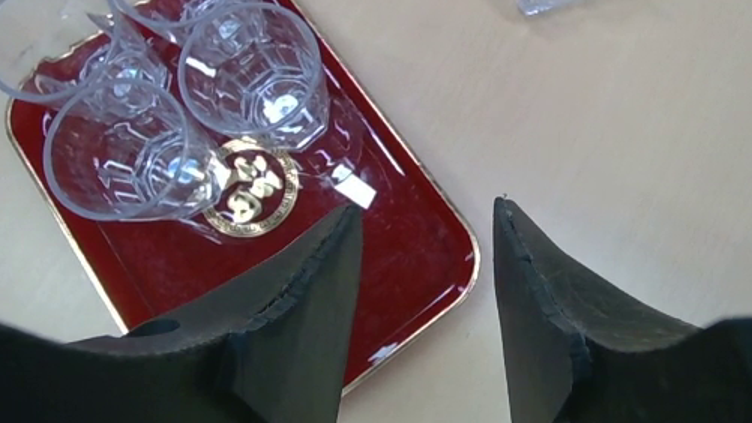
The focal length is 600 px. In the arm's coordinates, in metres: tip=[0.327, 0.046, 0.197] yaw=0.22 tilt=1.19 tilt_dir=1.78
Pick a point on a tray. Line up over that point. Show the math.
Tray: pixel (407, 233)
Going straight down, the gripper lands at: (436, 275)
Offset right in the picture ≈ -0.015 m
Offset up in the picture ≈ 0.023 m
Picture right, in the arm's axes = (cos(yaw), sin(yaw)) = (cos(0.22), sin(0.22)) = (0.976, 0.218)
Picture up, in the arm's axes = (-sin(yaw), cos(yaw)) = (-0.218, 0.976)
Move = offset right × picture right + offset up × picture up = -0.015 × (0.976, 0.218) + 0.023 × (-0.218, 0.976) = (-0.020, 0.019) m
Goal = tip + move = (0.327, 0.046) + (-0.020, 0.019) = (0.307, 0.065) m
Length of the move = √((-0.020)² + 0.019²) = 0.028 m
Lined up to begin with (within 0.02 m)? 0.028 ≥ 0.02, so no
